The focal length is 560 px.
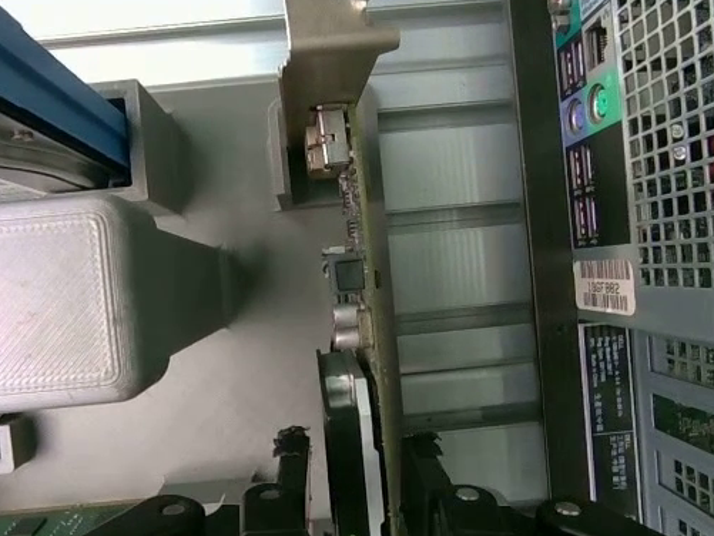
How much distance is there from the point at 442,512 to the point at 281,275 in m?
0.13

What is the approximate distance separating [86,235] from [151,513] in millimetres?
52

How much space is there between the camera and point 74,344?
0.07m

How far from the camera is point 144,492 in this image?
20.7 cm

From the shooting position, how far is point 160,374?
0.276 ft

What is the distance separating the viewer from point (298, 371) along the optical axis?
0.21 meters

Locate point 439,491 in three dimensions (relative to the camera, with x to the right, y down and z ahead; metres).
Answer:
(0.017, 0.045, 0.112)

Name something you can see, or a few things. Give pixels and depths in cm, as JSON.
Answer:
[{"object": "gpu", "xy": [358, 292], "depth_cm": 14.4}, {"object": "silver bracket", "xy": [332, 64], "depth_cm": 10.4}]

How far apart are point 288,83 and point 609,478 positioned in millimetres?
185

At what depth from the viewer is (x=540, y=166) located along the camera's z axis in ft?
0.68

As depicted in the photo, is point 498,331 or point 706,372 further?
point 498,331

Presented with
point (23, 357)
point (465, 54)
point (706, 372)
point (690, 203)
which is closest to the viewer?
point (23, 357)

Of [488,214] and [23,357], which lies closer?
[23,357]

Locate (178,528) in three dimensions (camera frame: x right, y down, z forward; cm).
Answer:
(-3.0, 4.4, 9.1)

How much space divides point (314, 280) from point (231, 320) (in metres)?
0.04

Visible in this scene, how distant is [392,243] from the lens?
0.22 metres

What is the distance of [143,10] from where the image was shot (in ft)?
0.71

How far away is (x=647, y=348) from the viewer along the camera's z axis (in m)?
0.20
